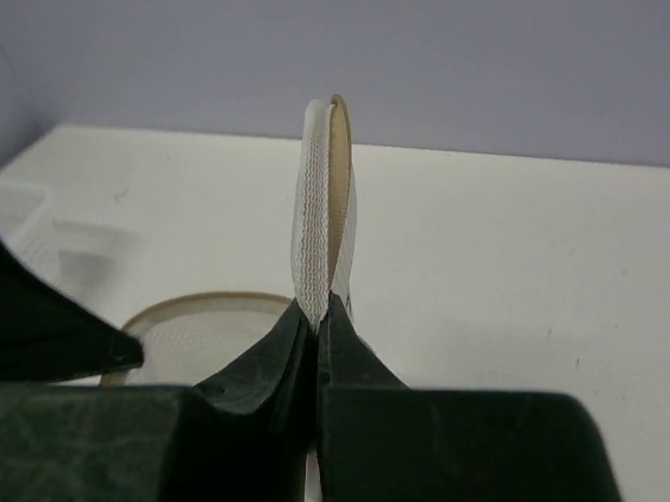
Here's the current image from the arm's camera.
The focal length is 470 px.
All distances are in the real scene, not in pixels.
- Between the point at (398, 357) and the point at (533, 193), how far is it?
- A string stretched from the point at (533, 193) to the point at (398, 357) would measure 295 millimetres.
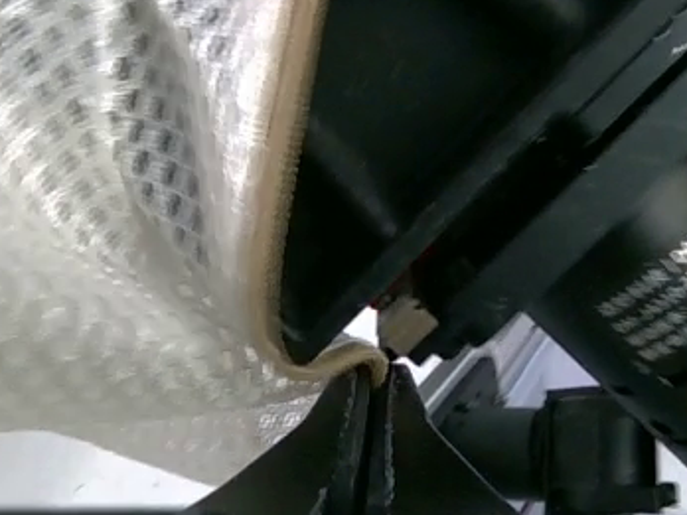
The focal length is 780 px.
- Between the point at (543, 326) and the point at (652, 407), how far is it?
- A string stretched from the point at (652, 407) to the point at (543, 326) would measure 29 millimetres.
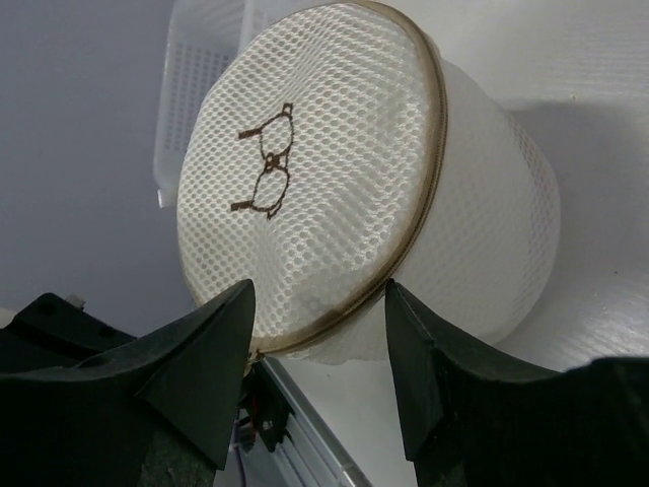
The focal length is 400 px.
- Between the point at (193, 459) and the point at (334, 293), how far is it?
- A string stretched from the point at (334, 293) to the point at (193, 459) would measure 75 millimetres.
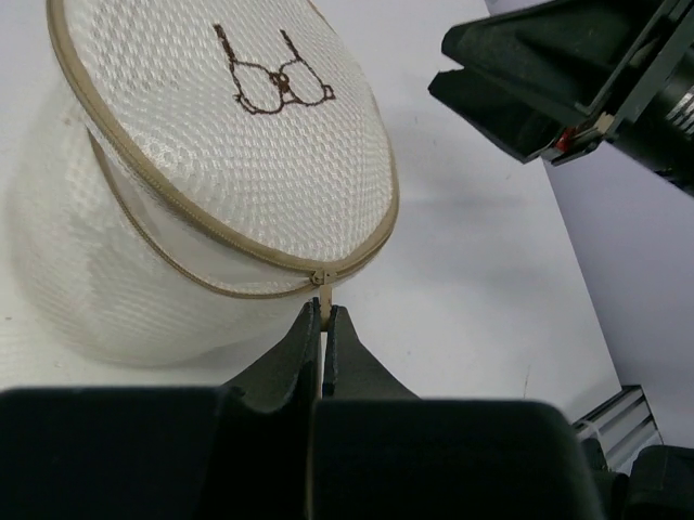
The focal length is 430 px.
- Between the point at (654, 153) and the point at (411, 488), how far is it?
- A string stretched from the point at (411, 488) to the point at (654, 153) would measure 268 millimetres.
